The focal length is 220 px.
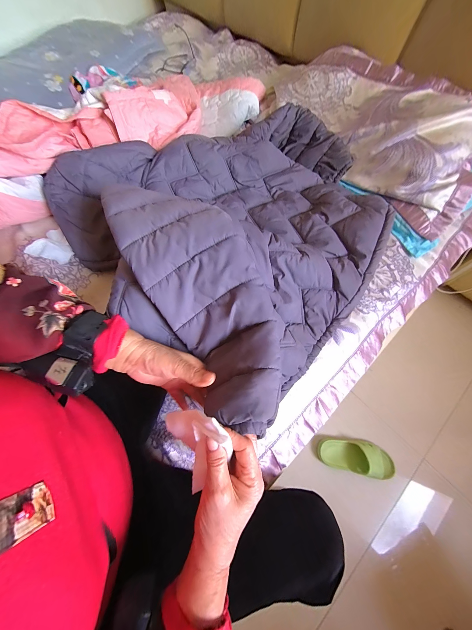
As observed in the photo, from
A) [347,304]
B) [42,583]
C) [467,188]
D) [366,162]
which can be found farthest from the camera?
[366,162]

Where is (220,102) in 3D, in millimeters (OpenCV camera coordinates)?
(-51, -718, 733)

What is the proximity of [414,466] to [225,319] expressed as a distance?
88.0 centimetres

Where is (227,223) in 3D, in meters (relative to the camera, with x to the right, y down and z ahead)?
(-0.013, -0.137, 0.326)

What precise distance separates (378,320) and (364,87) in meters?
0.729

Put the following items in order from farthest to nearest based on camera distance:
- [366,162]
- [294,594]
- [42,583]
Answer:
[366,162]
[294,594]
[42,583]

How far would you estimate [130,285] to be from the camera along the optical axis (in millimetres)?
342

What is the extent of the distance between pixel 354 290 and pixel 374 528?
71.5cm

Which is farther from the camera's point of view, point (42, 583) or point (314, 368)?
point (314, 368)

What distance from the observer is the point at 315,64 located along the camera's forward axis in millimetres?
709

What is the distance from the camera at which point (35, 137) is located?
52.4 centimetres

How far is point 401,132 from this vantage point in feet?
1.856

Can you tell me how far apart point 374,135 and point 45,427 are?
0.910 meters

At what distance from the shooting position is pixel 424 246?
558mm

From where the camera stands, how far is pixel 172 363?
0.270 meters

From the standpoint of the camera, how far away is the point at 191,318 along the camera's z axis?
33.3 centimetres

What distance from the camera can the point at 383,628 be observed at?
67.8cm

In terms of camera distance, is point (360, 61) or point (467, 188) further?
point (360, 61)

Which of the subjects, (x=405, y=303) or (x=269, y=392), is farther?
(x=405, y=303)

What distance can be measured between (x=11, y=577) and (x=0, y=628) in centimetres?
2.1

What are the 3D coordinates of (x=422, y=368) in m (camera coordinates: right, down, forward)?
(0.741, 0.212, 0.864)

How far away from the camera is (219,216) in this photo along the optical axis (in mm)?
332

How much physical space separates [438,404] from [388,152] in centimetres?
86.8
